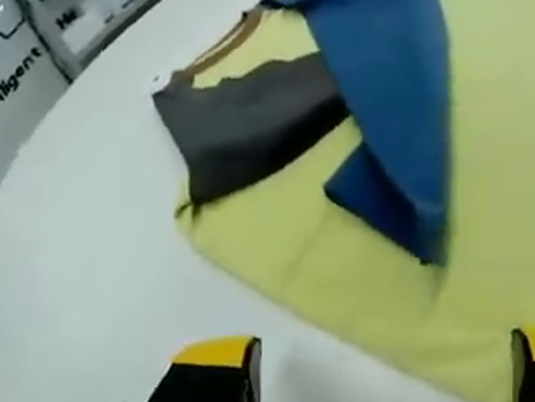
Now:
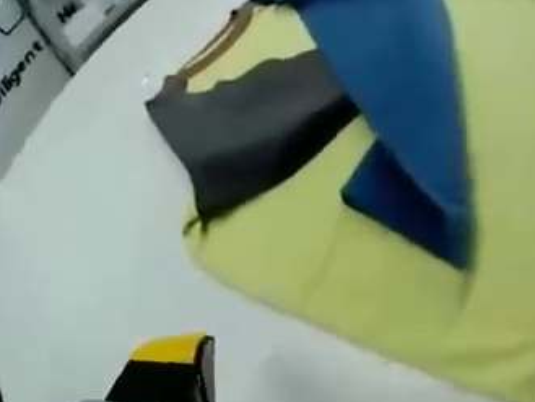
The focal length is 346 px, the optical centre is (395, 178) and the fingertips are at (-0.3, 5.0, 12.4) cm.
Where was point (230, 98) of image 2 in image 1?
[233, 93]
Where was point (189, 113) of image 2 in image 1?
[194, 106]
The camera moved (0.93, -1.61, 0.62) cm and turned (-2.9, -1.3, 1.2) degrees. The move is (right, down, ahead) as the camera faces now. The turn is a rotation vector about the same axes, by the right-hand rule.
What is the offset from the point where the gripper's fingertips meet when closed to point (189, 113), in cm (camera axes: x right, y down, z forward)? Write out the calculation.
Same point in image 1: (194, 106)
Lens distortion: noticeable, but triangulation still works here
Corrected for the turn = (194, 106) rotated by (2.9, 1.3, -1.2) degrees = (200, 93)
Disparity in y = 93 - 113 = -20 px
Pixels from centre = 93 - 178 = -85 px
Depth = (focal length * move down - pixels from centre * move ahead) / disparity = (346 * (-1.61) - (-85) * 0.62) / (-20) = (-557.06 - (-52.7)) / (-20) = -504.36 / (-20) = 25.2 cm
Right of the camera: about -17.4 cm
Down from the camera: about -5.5 cm
From the fingertips = (right, down, depth) - fingertips = (-17.4, -5.5, 25.2) - (-0.3, 5.0, 12.4) = (-17.1, -10.5, 12.8) cm
Would closing now pinch that exact spot? no
